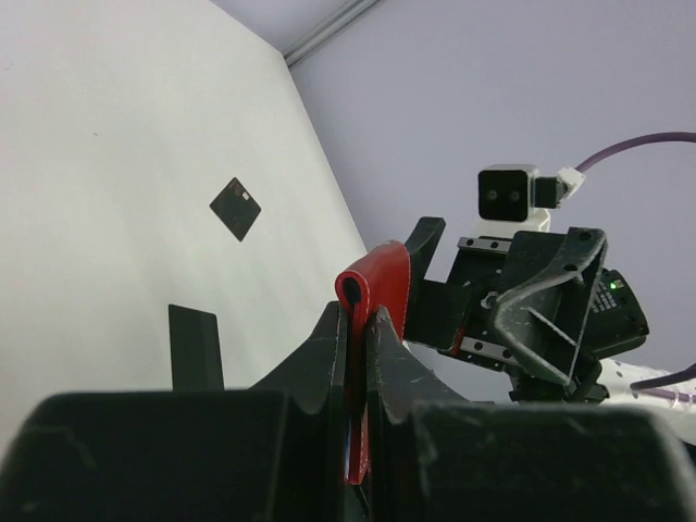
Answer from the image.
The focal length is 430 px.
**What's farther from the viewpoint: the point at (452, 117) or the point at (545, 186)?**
the point at (452, 117)

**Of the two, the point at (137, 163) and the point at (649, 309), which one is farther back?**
the point at (649, 309)

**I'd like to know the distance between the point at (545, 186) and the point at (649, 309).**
~533 millimeters

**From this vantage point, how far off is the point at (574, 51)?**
~713 millimeters

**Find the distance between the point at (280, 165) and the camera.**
~656 millimeters

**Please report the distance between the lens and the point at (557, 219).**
~744 millimeters

